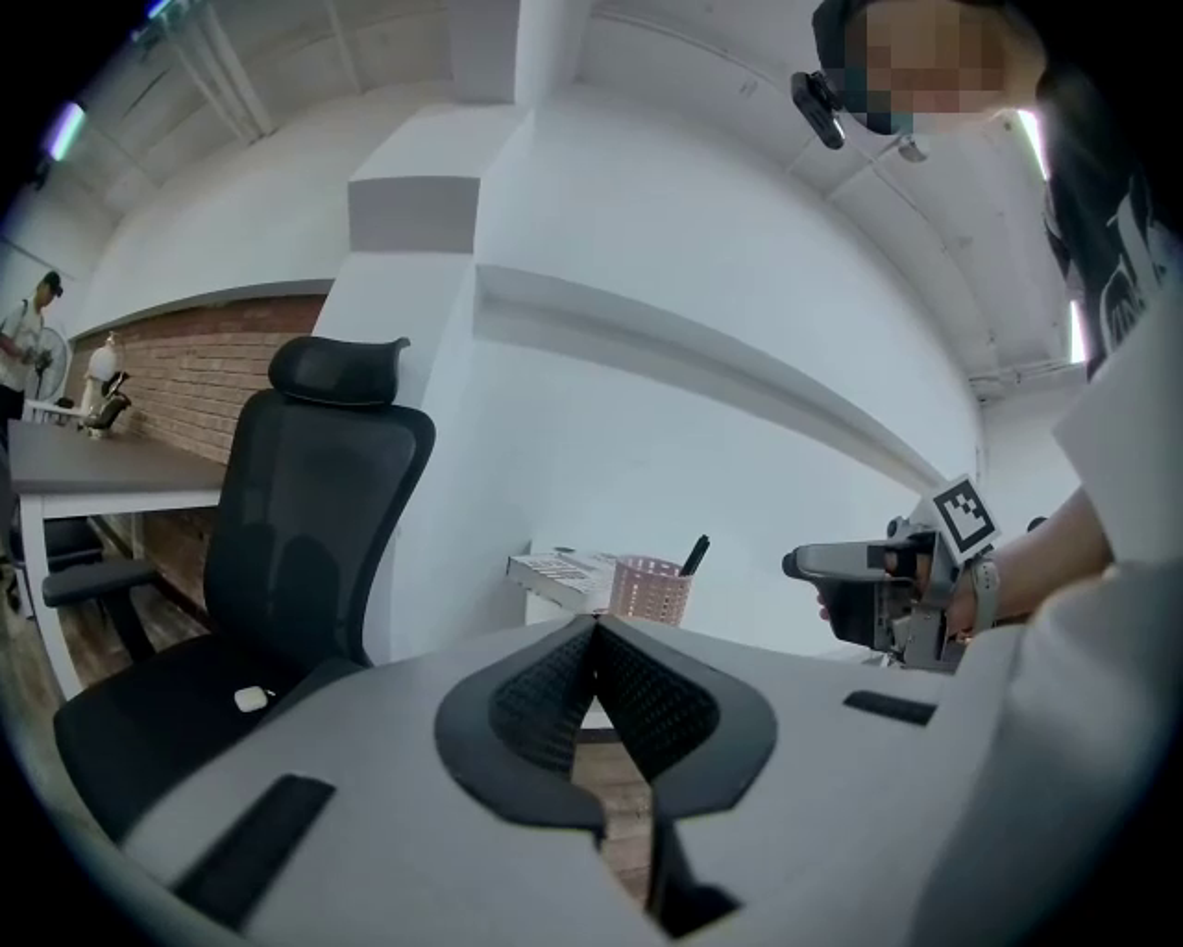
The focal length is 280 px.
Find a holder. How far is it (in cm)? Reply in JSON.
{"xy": [651, 590], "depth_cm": 26.0}
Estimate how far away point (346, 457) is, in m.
0.41
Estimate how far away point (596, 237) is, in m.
0.71
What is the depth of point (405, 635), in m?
0.62
